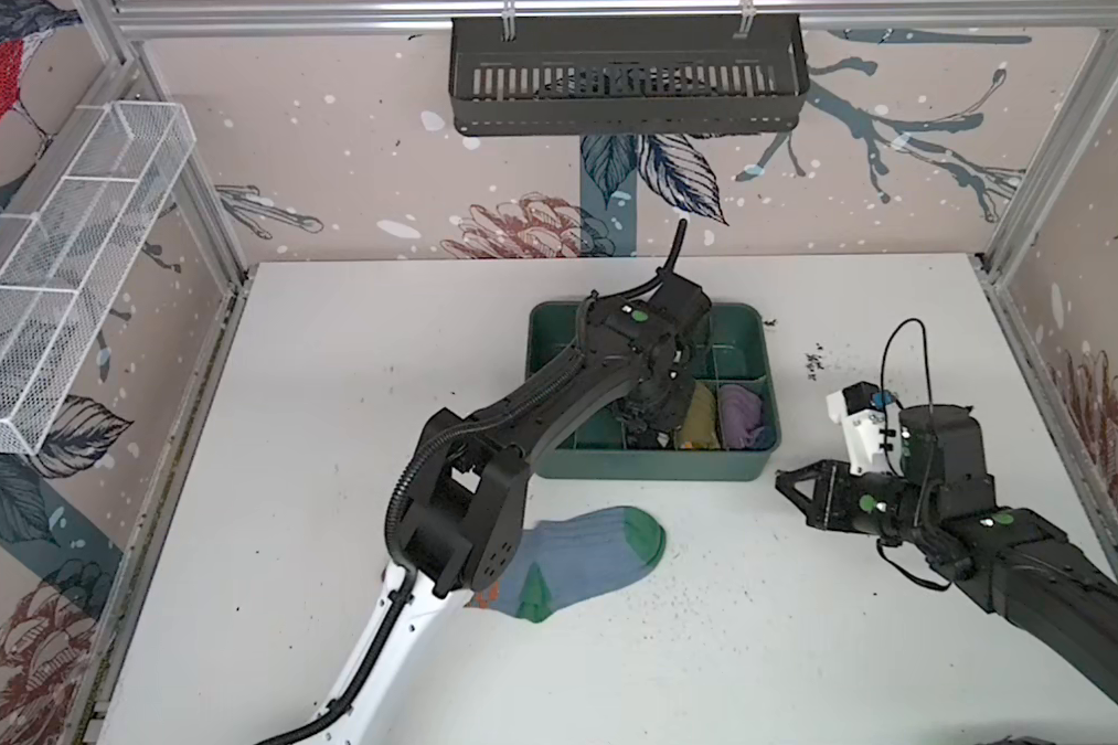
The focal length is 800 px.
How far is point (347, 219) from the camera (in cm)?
120.3
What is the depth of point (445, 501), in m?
0.644
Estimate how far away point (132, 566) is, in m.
0.976
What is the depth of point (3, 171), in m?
0.799
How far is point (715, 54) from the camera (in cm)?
97.0
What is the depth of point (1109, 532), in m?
0.995
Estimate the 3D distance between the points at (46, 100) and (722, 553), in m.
0.900
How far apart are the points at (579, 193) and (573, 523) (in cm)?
49.0
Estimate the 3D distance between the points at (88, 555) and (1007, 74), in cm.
126.1
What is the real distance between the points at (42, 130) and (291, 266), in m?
0.430
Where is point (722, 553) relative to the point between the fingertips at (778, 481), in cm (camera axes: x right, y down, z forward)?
-4.7, 9.7, 7.4
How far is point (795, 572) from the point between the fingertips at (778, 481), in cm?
13.4
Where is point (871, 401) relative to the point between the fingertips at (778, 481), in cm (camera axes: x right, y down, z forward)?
7.2, -9.2, -7.4
